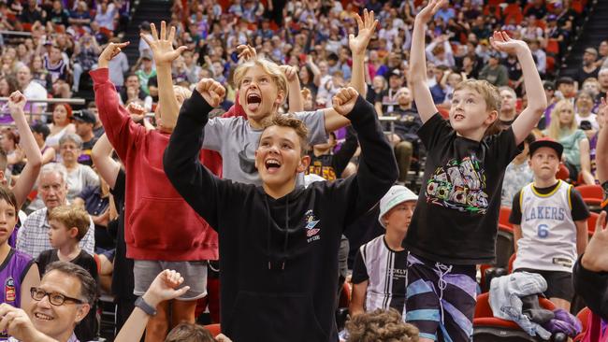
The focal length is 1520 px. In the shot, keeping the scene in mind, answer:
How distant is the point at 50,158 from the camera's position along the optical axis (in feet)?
48.6

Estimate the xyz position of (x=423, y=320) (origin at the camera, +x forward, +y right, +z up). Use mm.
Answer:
(7005, 551, -689)

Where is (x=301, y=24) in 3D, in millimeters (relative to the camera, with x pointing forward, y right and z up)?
(32316, -50, 3119)

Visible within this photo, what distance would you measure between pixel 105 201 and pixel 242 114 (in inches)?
215

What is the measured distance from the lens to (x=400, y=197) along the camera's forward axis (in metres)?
8.87

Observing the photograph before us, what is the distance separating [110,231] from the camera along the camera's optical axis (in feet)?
35.7

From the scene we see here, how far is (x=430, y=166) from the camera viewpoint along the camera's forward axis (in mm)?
7262

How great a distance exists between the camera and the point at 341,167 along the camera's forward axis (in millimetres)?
12692

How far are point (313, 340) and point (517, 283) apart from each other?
361 centimetres

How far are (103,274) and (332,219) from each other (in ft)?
17.3

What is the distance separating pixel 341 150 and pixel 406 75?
40.1 feet

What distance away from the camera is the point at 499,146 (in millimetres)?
7166

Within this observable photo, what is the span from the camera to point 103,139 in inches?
334

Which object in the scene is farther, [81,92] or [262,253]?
[81,92]

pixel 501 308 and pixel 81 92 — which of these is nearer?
pixel 501 308

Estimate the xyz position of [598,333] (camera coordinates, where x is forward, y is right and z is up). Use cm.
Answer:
(535, 104, -57)

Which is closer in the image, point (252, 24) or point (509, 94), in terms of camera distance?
point (509, 94)

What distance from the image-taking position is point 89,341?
8470 mm

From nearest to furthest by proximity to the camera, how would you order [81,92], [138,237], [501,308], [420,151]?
[138,237] → [501,308] → [420,151] → [81,92]

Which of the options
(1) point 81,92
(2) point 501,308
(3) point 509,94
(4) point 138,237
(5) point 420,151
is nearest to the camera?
(4) point 138,237

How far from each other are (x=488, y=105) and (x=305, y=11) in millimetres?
26098

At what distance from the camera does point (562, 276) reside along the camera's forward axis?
10303mm

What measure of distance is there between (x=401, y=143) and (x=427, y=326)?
1010 cm
